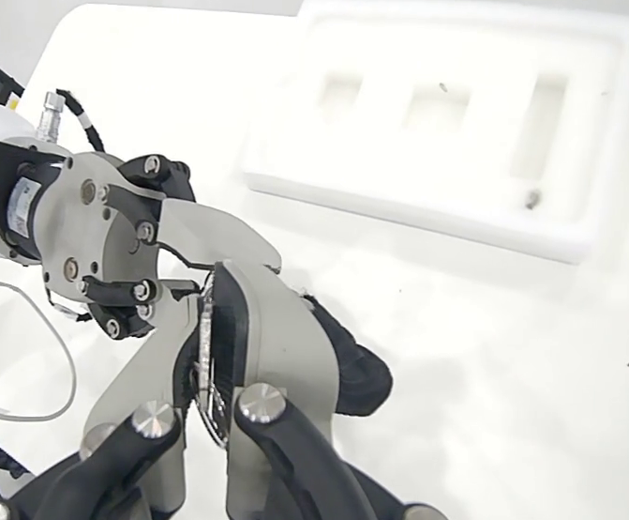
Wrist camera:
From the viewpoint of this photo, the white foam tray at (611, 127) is 39.8 cm away.
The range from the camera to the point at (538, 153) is 40.7 cm.
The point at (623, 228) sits 40.4 cm from the camera.
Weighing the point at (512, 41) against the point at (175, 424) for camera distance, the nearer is the point at (175, 424).
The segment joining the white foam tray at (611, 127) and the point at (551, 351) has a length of 18.4 cm.
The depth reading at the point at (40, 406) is 45.6 cm.
